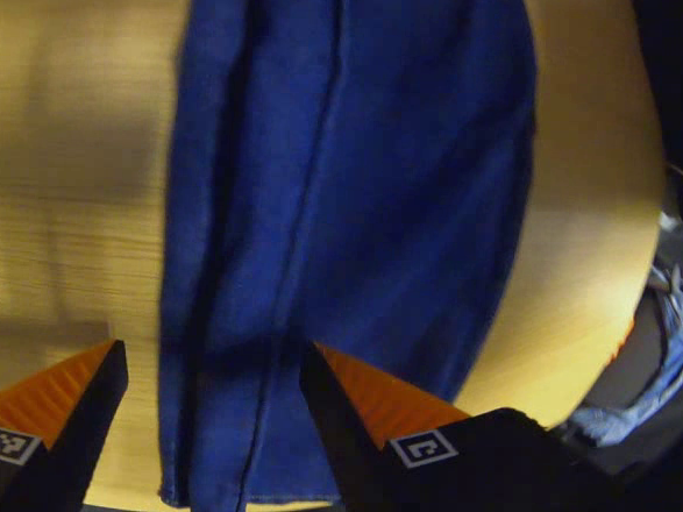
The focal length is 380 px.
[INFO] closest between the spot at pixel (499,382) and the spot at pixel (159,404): The spot at pixel (159,404).
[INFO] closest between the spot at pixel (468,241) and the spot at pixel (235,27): The spot at pixel (235,27).
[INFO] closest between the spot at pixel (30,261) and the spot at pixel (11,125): The spot at pixel (11,125).
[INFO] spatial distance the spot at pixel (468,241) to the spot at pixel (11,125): 22.3 cm.
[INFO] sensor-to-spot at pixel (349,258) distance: 16.3 cm.
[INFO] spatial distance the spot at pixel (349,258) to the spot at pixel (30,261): 14.2 cm.
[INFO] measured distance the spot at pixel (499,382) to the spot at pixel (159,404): 23.1 cm.
